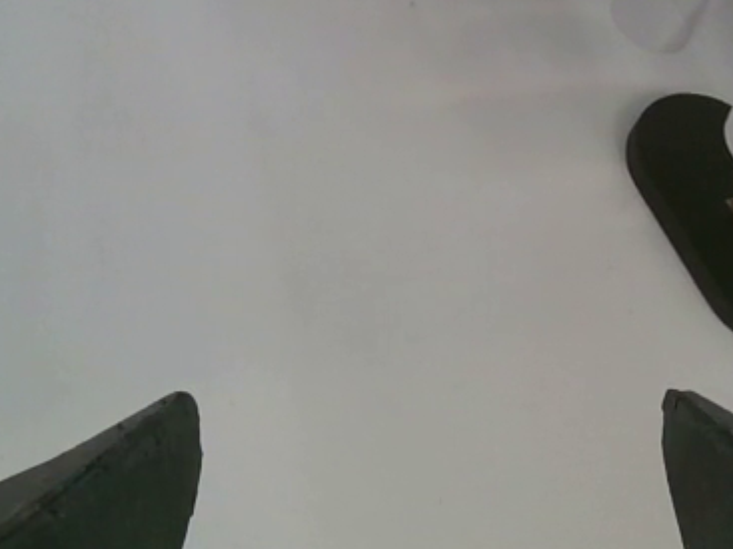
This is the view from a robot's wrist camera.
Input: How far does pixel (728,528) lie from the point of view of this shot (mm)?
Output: 110 millimetres
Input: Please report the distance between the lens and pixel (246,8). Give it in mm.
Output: 599 millimetres
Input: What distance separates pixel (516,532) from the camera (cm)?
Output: 42.2 centimetres
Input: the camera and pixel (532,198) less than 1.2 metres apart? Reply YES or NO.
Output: YES
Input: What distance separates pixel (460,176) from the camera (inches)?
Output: 21.4 inches
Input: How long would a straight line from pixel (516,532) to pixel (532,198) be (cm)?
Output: 23.4 centimetres
